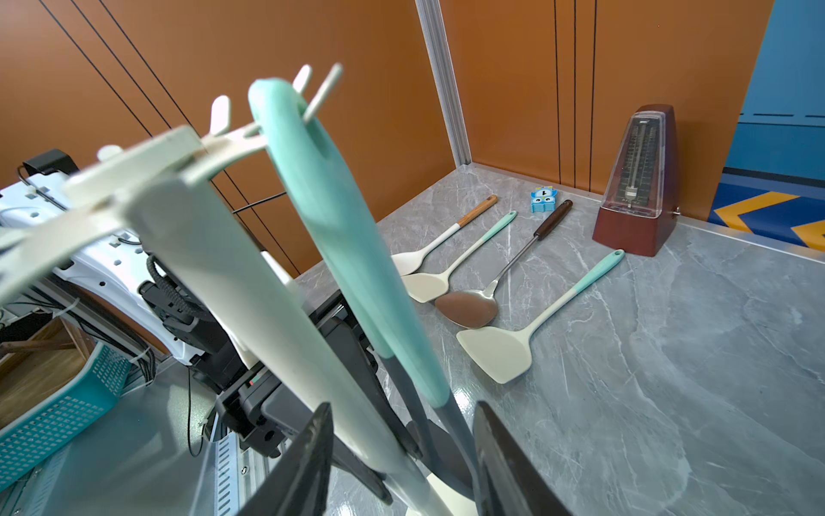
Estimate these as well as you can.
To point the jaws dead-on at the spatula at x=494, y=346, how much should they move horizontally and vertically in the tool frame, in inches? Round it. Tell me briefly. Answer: Shift 5 inches right and 8 inches down.
